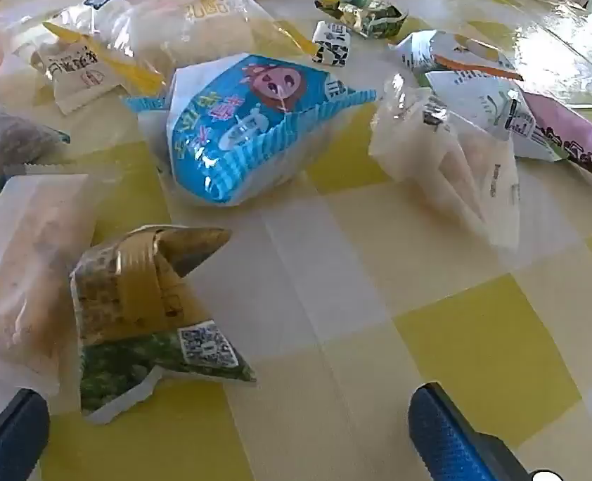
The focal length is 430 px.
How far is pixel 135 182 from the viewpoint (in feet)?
0.527

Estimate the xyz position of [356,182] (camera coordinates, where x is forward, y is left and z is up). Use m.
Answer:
(0.172, -0.025, 0.023)

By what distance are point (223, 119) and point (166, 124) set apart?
26 millimetres

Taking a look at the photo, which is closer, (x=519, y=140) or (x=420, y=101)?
(x=420, y=101)

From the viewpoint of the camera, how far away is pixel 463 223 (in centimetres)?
15.5

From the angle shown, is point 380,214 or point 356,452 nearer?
point 356,452

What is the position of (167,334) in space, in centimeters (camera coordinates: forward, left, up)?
(10.4, 3.2, -2.4)

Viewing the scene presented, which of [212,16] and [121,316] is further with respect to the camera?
[212,16]

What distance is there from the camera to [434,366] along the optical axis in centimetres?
12.5

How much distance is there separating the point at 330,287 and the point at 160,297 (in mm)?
57

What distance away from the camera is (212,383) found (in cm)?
11.4

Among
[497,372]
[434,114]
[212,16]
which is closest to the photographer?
[497,372]

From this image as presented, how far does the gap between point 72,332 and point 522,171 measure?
0.208 meters

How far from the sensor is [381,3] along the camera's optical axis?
0.876 feet

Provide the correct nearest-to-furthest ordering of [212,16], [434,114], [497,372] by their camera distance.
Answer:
[497,372]
[434,114]
[212,16]

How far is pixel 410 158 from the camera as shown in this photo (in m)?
0.149

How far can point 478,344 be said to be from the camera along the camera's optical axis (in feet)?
0.431

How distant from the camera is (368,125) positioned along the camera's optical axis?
199 millimetres

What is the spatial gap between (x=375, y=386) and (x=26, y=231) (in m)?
0.118

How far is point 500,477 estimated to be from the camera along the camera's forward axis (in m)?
0.069

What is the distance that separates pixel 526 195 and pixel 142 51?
0.179 meters

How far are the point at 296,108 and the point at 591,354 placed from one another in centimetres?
13.9

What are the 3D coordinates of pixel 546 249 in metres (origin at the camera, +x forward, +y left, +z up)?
(0.163, -0.108, -0.002)
